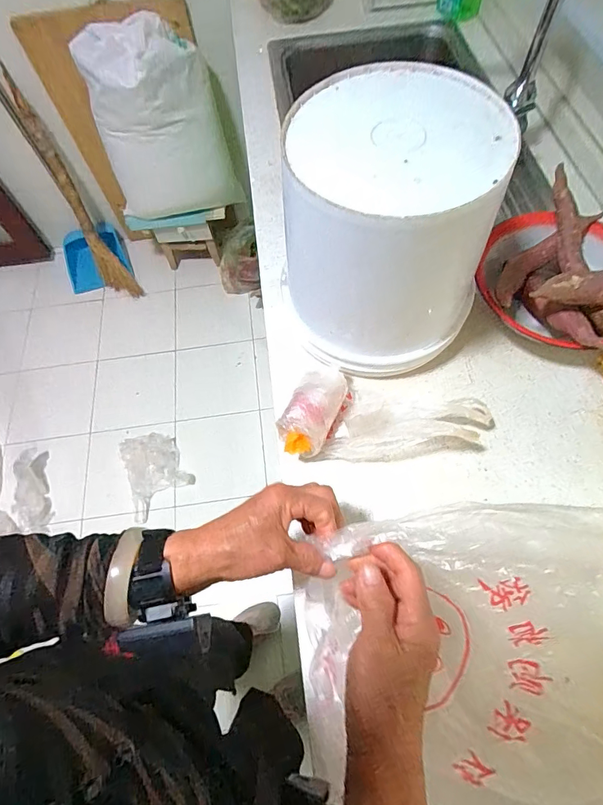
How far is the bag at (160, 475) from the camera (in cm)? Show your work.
Endpoints: (125, 438), (145, 523)
Actual size ≈ 29.2 cm
Apparent size = √((145 − 125)² + (523 − 438)²) = 87 px
Focal length ≈ 420 px
Distance = focal length × actual size / apparent size = 420 × 29.2 / 87 = 141.0 cm
